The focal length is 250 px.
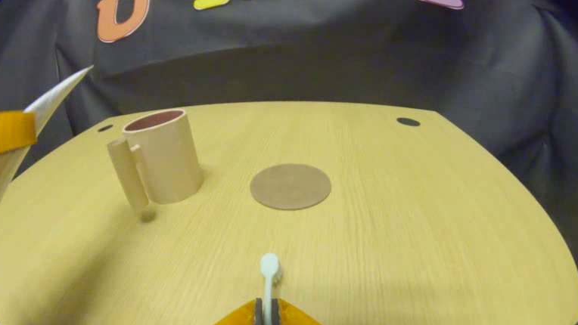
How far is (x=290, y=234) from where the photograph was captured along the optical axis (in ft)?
0.705

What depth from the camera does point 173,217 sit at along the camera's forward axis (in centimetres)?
24.1

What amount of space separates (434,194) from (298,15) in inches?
22.59

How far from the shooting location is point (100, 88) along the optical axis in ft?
2.485

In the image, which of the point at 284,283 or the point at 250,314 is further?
the point at 284,283

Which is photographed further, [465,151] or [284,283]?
[465,151]

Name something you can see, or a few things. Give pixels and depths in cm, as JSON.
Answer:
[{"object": "toothbrush", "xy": [268, 281], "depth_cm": 14.8}]

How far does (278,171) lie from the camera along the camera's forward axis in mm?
319

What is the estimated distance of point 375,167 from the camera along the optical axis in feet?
1.063

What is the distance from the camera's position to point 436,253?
179mm

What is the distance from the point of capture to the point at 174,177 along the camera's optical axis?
254mm

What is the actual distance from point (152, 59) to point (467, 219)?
927 millimetres

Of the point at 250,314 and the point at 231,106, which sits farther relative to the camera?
the point at 231,106

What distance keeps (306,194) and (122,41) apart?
0.935 m

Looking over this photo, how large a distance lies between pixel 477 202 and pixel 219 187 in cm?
33.6

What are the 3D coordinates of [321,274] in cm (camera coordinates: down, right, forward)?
(9.9, 2.7, 17.2)

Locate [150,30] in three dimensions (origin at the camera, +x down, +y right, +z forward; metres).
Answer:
(-0.539, -0.451, 0.613)

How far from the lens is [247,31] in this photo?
57.9cm
